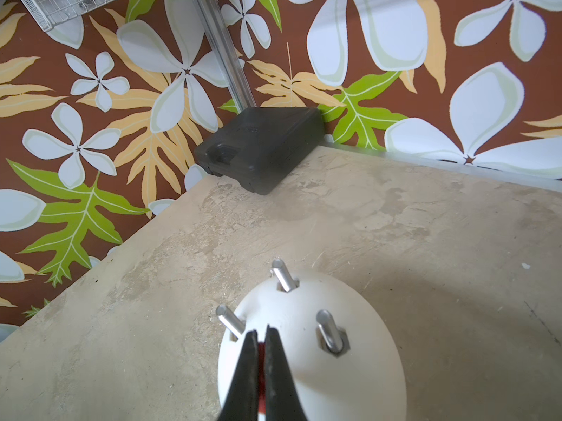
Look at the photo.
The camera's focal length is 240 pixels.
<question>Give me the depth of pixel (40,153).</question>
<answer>roughly 15.1 inches</answer>
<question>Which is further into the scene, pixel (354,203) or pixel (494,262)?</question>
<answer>pixel (354,203)</answer>
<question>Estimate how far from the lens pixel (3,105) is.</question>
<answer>roughly 13.3 inches</answer>
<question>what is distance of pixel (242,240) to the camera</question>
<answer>roughly 14.2 inches</answer>
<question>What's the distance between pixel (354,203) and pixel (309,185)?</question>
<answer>roughly 3.4 inches</answer>
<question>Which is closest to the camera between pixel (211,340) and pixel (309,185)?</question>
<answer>pixel (211,340)</answer>
